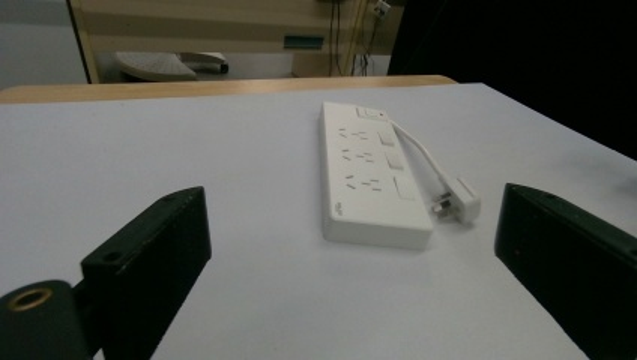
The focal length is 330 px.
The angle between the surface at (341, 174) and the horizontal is 0°.
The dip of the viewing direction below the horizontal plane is 37°.
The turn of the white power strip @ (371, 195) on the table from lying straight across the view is 89°.
